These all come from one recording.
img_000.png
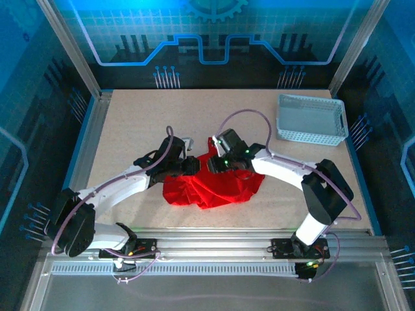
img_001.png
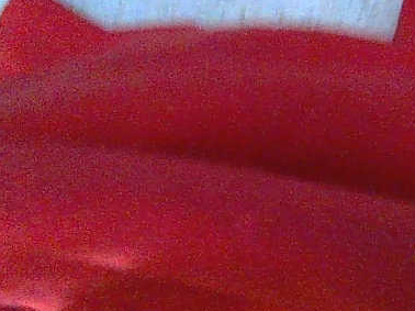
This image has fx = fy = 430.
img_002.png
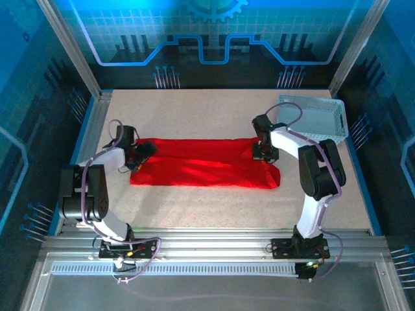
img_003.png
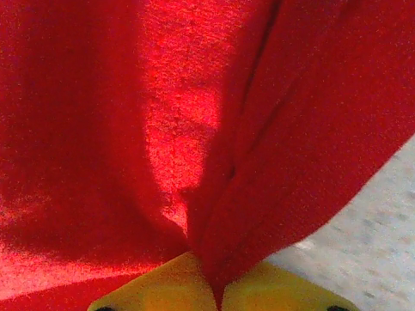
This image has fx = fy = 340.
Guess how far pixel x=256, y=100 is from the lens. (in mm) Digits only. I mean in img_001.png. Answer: 106
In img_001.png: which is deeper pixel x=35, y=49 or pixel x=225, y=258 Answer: pixel x=35, y=49
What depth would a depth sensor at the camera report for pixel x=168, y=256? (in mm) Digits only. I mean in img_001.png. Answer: 75
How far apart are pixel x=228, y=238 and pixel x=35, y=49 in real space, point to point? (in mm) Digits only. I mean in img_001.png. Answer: 181
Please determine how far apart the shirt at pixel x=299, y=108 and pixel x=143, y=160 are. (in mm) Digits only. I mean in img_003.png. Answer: 45
